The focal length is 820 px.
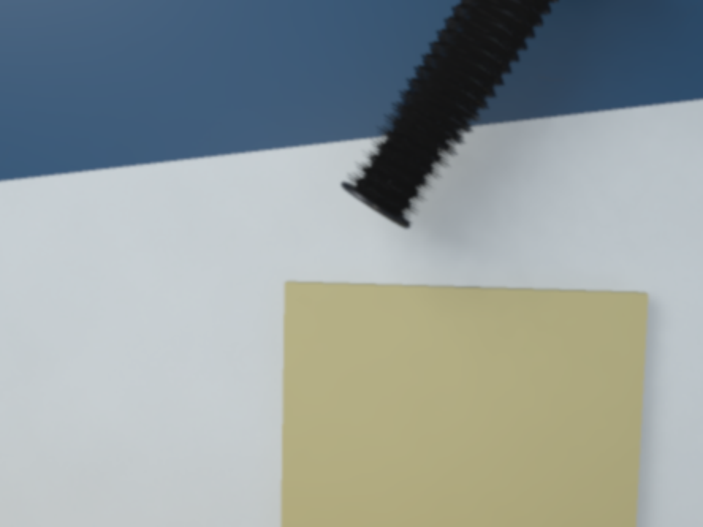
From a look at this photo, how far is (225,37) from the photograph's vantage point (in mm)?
207

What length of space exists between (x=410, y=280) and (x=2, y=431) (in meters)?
0.11

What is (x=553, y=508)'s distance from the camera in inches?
8.07

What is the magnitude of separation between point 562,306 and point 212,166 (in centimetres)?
9.5

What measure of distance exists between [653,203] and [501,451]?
0.240 ft

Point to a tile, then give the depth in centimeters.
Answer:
[461, 417], 20.5 centimeters

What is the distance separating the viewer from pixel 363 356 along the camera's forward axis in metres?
0.21

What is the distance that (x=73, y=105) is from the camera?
8.33 inches

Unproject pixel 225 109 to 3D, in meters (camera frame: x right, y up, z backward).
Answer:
(-0.032, 0.039, -0.208)

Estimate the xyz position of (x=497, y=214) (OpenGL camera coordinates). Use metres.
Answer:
(0.037, 0.012, -0.204)

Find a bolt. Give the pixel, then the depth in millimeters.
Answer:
[453,87], 180 millimeters

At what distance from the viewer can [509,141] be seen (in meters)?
0.20

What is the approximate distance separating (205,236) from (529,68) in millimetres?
92

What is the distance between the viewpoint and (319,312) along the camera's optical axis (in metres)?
0.21

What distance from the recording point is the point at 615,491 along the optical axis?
0.667ft

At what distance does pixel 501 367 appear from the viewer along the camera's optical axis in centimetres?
20.3
